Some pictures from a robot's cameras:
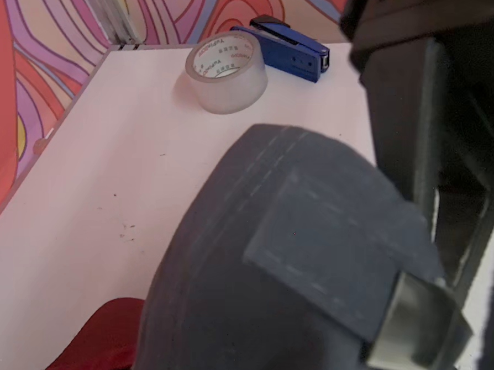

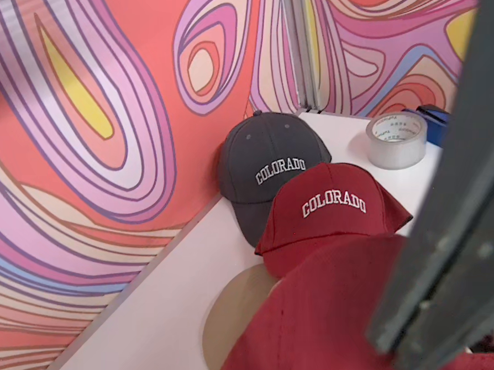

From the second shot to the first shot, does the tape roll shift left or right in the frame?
Left.
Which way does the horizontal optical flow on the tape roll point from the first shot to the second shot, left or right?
Right.
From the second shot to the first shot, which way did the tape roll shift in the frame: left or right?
Left.
